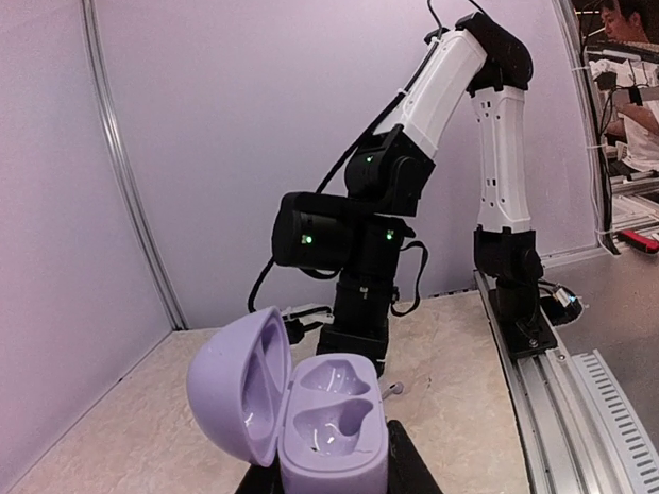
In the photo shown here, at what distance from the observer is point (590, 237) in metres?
0.648

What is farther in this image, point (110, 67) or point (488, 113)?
point (110, 67)

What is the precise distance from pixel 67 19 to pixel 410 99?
2.923ft

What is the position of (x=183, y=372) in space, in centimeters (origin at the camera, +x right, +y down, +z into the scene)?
(-27.7, 23.7, 64.8)

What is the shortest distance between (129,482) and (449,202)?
2.332 ft

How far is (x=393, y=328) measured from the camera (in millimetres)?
612

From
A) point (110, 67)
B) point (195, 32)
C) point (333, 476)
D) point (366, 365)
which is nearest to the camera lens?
point (333, 476)

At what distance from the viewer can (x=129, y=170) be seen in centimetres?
82.8

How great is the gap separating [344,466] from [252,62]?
77.2 cm

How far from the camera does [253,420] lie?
0.071m

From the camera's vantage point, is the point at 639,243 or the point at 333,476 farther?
the point at 639,243

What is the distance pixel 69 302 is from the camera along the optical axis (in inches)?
24.58

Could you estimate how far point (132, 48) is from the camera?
72.9 centimetres

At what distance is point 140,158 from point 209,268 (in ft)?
1.046

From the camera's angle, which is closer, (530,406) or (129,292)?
(530,406)

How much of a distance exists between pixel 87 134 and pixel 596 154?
109.4cm

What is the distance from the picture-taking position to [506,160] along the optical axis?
43.4cm

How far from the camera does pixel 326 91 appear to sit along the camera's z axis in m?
0.682

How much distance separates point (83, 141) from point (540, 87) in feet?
3.200

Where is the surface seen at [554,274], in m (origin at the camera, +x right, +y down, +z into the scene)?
(0.410, 0.050, 0.600)

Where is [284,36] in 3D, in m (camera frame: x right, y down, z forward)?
(-0.089, -0.416, 0.661)

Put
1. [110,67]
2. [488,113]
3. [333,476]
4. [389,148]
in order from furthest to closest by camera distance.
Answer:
[110,67] > [488,113] > [389,148] > [333,476]

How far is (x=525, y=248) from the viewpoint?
450 millimetres
